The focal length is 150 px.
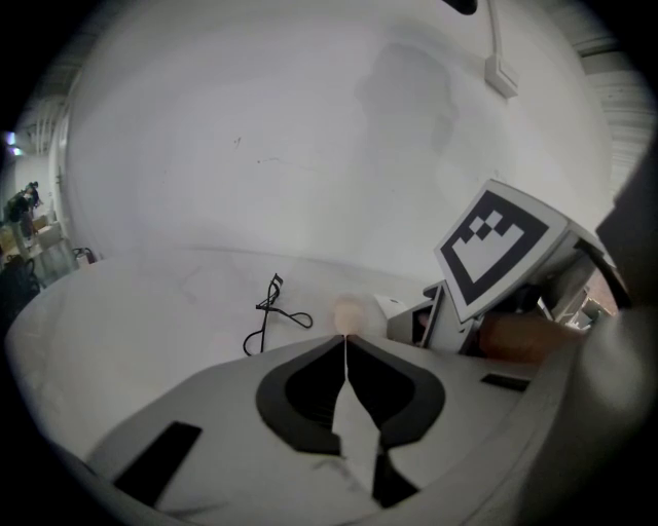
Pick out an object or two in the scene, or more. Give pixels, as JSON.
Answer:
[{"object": "small box", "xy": [501, 73]}]

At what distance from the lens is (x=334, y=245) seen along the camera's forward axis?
0.31 metres

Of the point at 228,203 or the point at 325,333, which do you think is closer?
the point at 325,333

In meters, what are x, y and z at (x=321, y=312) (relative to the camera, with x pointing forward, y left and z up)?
(0.197, 0.019, -0.068)

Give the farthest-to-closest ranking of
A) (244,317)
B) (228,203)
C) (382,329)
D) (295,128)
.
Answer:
(228,203) → (295,128) → (382,329) → (244,317)

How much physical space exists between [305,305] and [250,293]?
0.259 feet

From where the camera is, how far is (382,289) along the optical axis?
0.930ft

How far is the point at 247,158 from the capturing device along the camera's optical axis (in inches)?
9.33

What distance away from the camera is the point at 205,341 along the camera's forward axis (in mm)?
116

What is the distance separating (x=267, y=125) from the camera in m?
0.21

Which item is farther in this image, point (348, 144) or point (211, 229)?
point (211, 229)

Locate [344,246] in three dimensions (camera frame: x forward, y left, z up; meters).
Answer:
(0.307, -0.019, 0.030)

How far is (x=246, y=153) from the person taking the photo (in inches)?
9.17

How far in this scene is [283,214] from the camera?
0.28 metres

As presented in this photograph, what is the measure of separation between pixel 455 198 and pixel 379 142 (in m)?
0.20

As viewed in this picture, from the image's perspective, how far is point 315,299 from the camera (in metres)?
0.22

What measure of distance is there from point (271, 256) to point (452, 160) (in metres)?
0.42

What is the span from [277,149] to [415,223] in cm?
30.4
